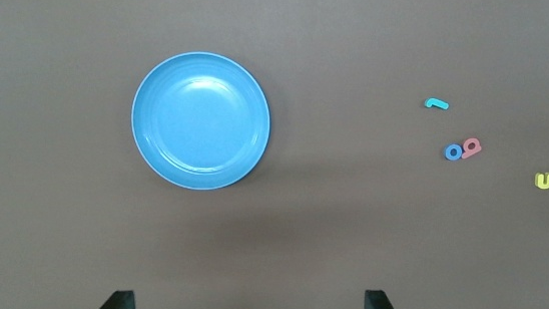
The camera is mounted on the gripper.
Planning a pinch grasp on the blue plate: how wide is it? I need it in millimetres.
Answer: 195 mm
